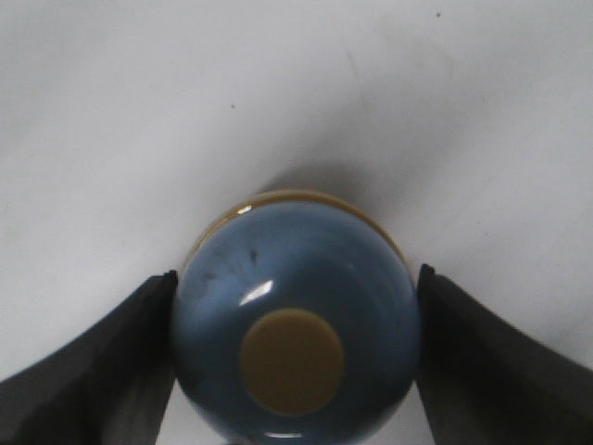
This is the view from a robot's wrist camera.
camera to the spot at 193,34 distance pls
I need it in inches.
6.2 in
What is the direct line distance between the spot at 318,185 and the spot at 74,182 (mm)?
81 mm
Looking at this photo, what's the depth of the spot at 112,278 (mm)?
149 mm
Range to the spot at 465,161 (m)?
0.157 m
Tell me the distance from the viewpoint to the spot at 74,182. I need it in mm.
152 mm
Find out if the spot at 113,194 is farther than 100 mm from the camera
Yes
